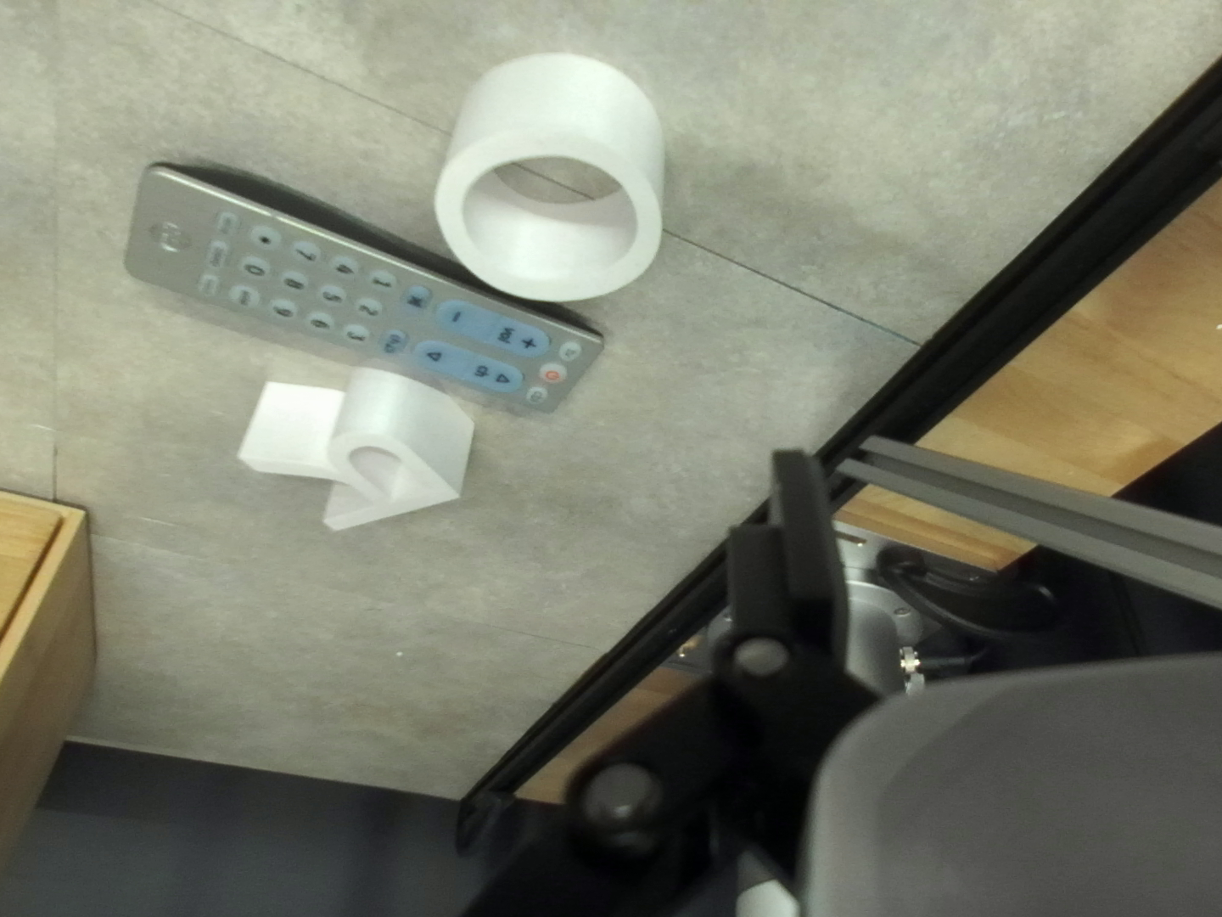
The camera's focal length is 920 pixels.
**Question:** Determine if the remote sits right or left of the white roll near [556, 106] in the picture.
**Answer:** Left.

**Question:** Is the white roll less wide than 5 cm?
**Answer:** Nope.

